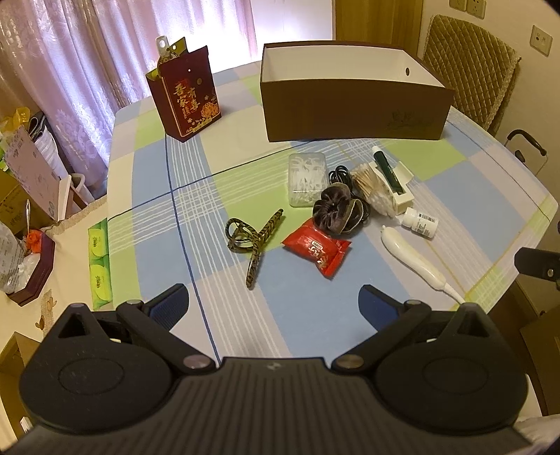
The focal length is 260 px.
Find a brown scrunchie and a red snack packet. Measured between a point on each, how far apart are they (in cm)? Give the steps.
Brown scrunchie: pixel (337, 214), depth ≈ 29.1 cm
Red snack packet: pixel (310, 242), depth ≈ 29.2 cm
Offset in the image plane ≈ 4.5 cm
Depth offset = 29.2 - 29.1 = 0.1 cm
Distance = √(offset in the image plane² + depth offset²) = √(4.5² + 0.1²) = 4.5 cm
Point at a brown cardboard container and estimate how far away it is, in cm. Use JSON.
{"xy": [319, 89], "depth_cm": 35.9}
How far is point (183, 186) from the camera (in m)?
0.407
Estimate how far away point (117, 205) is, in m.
0.397
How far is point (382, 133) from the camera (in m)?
0.424
